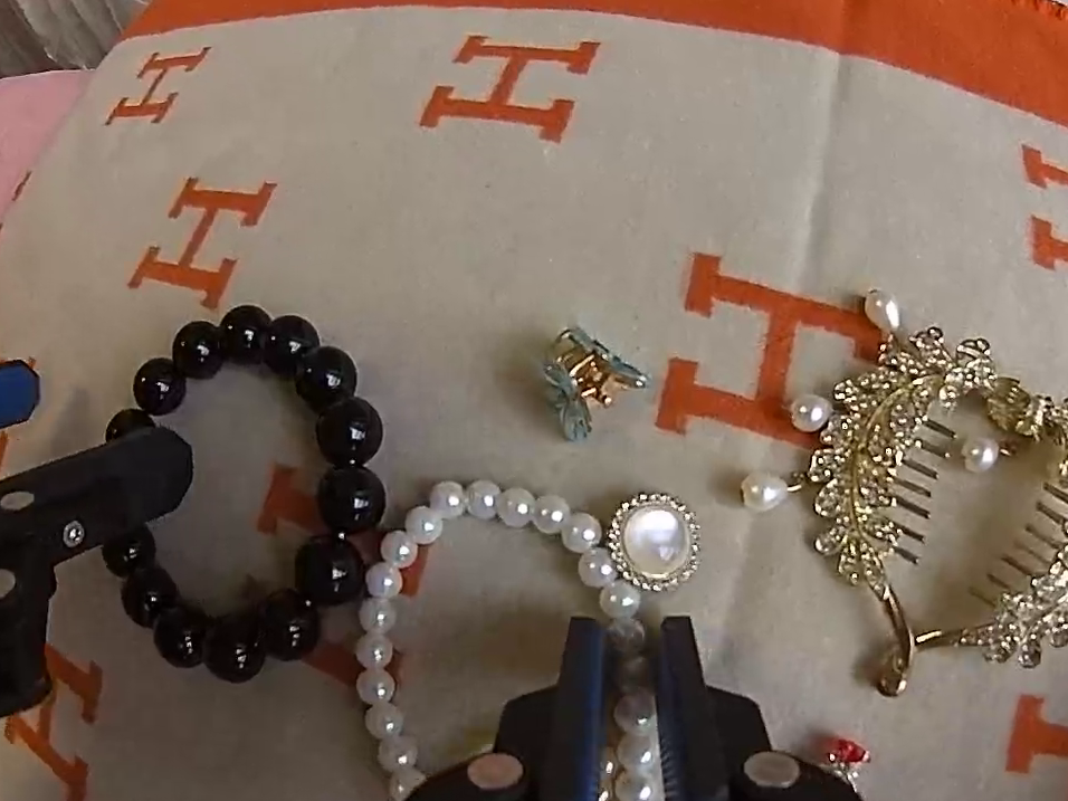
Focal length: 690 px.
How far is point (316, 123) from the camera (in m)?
0.181
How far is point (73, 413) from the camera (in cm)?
16.0
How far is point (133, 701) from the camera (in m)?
0.133
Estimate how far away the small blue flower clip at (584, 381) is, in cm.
13.5
